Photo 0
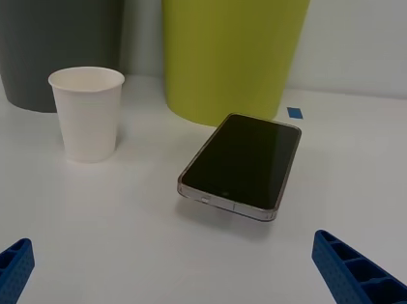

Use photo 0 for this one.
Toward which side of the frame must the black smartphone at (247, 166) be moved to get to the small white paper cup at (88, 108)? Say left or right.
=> left
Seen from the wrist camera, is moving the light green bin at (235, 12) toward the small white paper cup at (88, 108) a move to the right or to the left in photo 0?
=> left
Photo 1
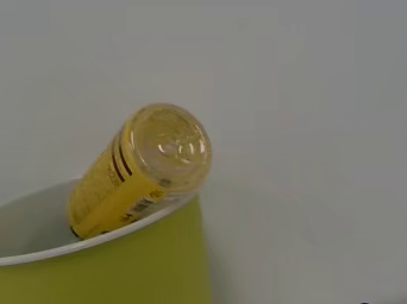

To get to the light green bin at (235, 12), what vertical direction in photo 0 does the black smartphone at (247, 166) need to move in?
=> up
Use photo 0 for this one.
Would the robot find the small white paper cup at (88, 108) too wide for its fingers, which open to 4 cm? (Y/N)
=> Y
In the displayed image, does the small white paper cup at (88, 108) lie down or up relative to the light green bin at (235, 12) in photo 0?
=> down
